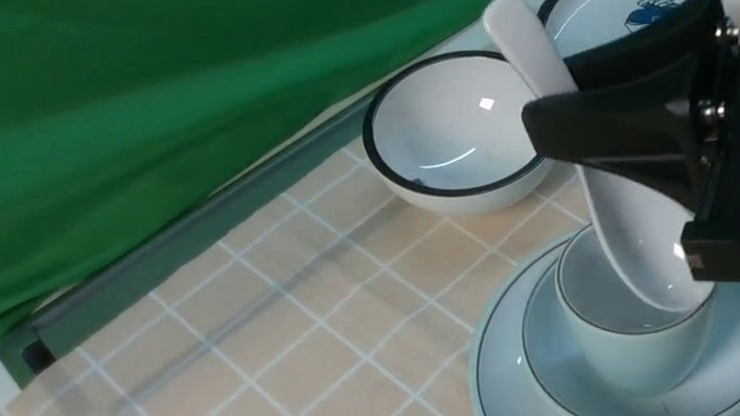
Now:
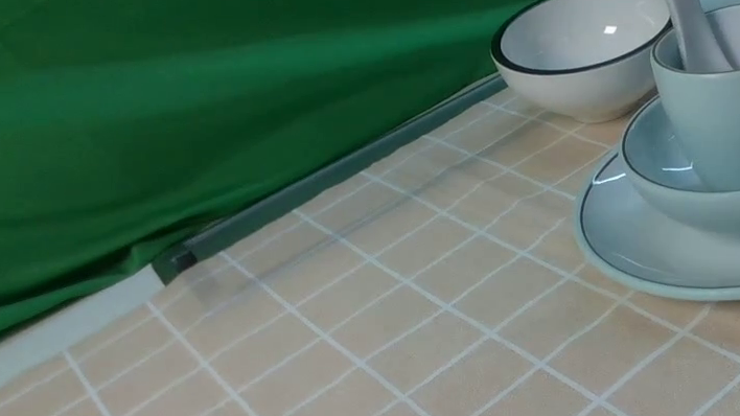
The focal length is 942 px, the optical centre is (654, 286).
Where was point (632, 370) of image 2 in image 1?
out of view
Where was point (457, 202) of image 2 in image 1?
[336, 308]
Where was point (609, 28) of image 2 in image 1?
[486, 102]
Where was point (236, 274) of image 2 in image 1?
[104, 386]
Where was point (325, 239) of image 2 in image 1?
[196, 344]
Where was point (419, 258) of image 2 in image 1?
[306, 388]
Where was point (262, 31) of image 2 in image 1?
[96, 93]
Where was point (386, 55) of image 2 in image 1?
[235, 100]
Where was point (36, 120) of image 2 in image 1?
out of view
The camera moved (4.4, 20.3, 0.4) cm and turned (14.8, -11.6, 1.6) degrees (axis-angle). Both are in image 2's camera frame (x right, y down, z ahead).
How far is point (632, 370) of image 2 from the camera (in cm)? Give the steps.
In image 1: out of view, so can't triangulate
Estimated depth ~ 37.9 cm
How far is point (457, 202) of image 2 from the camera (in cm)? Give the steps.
In image 1: (336, 308)
Lens distortion: small
With the camera's turn undone = (336, 308) rotated by (-14.8, 11.6, -1.6) degrees = (534, 559)
Parallax in y = 559 - 202 = 357 px
Pixels from centre = 559 - 286 = 273 px
Depth = (focal length * move down - pixels from centre * move ahead) / parallax = (942 * 20.3 - 273 * 0.4) / 357 = (19122.6 - 109.2) / 357 = 19013.4 / 357 = 53.3 cm
